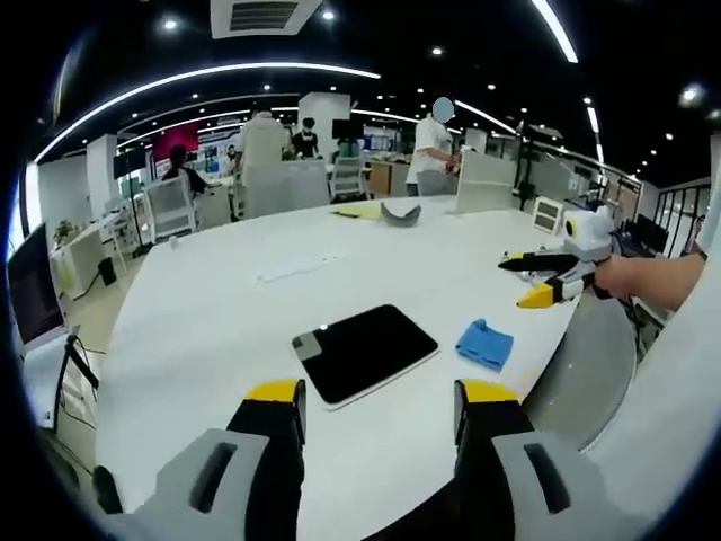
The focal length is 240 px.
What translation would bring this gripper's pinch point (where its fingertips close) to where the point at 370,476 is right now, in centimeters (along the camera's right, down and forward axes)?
(-0.4, 19.7, 9.5)

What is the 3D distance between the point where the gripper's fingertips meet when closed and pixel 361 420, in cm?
22.6

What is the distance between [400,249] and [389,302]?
11.65 inches

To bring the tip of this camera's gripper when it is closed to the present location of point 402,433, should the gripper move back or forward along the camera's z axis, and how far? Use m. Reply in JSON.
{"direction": "forward", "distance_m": 0.152}

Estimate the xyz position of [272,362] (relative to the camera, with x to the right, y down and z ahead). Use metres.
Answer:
(-0.177, 0.148, 0.366)

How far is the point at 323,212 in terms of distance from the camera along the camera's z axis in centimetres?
112.6

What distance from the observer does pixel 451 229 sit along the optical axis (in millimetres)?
1017

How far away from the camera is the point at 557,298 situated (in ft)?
0.744

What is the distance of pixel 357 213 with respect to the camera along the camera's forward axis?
1117 millimetres

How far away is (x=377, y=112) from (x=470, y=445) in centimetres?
670.4

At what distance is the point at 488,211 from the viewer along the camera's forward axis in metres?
1.443

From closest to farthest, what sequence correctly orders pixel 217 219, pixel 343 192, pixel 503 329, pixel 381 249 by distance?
pixel 503 329, pixel 381 249, pixel 217 219, pixel 343 192

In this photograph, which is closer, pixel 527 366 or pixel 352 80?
pixel 527 366

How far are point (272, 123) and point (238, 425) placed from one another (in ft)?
8.242

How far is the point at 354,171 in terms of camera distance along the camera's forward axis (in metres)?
3.106

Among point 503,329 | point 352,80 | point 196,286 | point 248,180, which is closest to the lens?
point 503,329

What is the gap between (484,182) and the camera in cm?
128.0

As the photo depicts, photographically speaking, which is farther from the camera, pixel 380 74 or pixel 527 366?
pixel 380 74

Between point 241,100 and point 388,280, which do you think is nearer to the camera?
point 388,280

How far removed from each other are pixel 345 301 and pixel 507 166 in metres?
1.537

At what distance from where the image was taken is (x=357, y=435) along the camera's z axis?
271 millimetres

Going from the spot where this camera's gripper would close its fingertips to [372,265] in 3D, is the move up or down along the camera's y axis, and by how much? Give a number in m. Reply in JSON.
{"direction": "up", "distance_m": 0.082}

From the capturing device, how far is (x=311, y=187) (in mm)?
1212

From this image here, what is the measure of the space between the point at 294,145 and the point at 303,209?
3250mm

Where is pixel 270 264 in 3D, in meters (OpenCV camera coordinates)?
(-0.305, -0.035, 0.656)

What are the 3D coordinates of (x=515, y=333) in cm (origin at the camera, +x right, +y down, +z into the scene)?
(31.2, 12.6, 45.6)

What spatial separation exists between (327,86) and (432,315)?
246.83 inches
